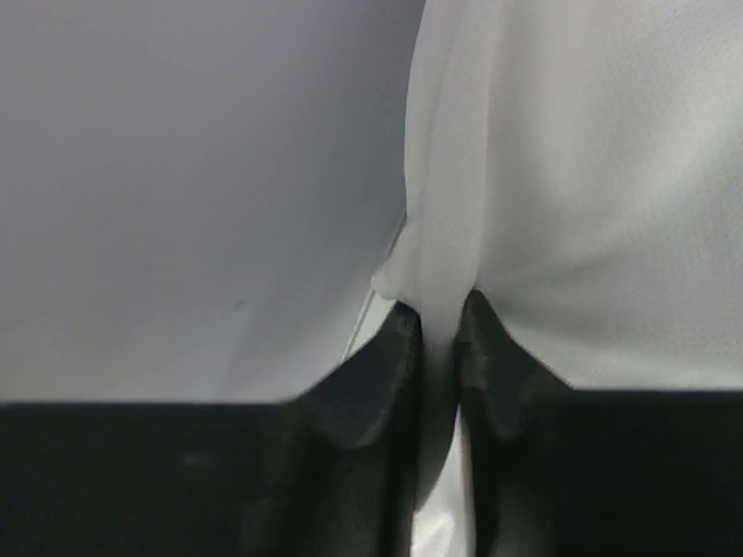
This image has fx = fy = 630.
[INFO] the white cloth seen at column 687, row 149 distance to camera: 129 mm
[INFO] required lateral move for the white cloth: right
